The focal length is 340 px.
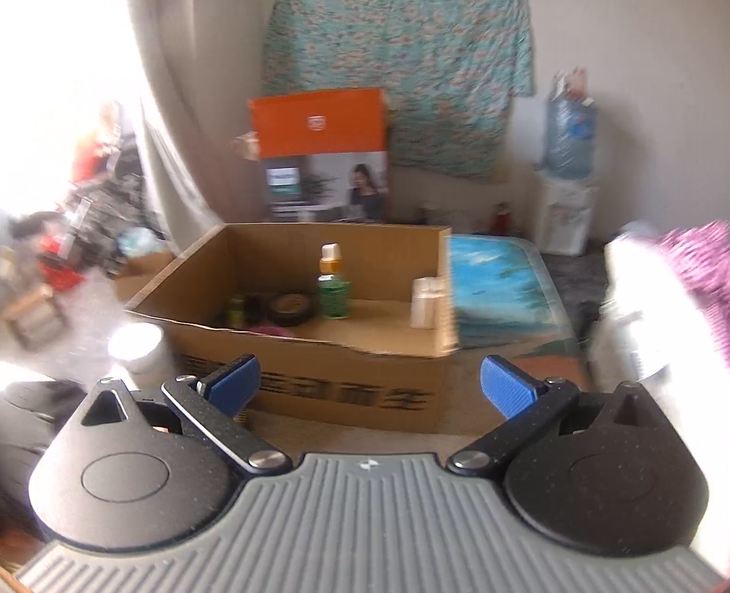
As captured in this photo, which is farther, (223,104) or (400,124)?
(400,124)

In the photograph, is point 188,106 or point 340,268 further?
point 188,106

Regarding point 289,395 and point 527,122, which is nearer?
point 289,395

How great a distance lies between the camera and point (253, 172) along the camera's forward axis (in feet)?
5.496

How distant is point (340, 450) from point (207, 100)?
5.016 feet

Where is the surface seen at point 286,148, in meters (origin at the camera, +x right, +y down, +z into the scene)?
(-0.278, -0.516, 1.121)

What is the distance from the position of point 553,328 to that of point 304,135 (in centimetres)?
100.0

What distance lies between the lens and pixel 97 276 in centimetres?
160.3

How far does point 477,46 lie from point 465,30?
102 millimetres

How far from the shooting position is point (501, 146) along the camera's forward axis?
157.6 centimetres

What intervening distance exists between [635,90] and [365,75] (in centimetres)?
146.7

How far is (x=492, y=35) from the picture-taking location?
4.113ft

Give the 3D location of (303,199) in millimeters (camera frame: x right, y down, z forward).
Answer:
(-230, -358, 1239)

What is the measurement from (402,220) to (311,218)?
0.773 metres

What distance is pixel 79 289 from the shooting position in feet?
4.902

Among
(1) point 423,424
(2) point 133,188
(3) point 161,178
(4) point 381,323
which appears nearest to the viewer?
(1) point 423,424

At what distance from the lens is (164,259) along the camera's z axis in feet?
4.931

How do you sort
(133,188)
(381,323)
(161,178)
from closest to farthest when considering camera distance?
(381,323) < (161,178) < (133,188)

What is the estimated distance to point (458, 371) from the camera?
0.390 meters

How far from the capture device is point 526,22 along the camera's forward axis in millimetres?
1158

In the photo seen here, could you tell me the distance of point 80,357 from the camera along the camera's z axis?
3.511 feet

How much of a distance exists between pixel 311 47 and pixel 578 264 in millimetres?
1783

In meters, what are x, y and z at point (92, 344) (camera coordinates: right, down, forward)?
(-1.159, 0.225, 1.133)
